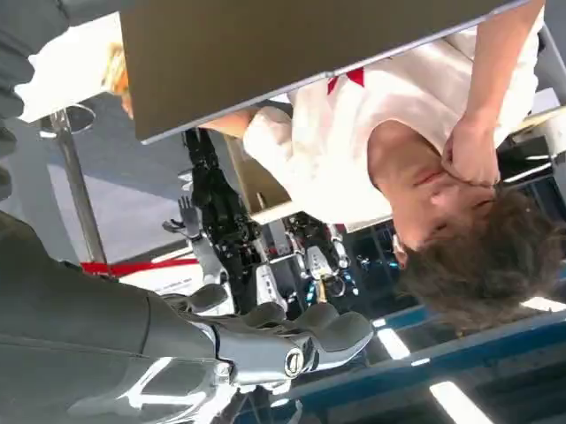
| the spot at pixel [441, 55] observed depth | 657 mm |
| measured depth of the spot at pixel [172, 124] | 228 mm |
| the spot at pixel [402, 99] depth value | 675 mm |
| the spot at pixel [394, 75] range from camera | 673 mm |
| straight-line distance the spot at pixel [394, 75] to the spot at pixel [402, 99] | 44 mm |
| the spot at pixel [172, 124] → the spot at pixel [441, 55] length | 586 mm |
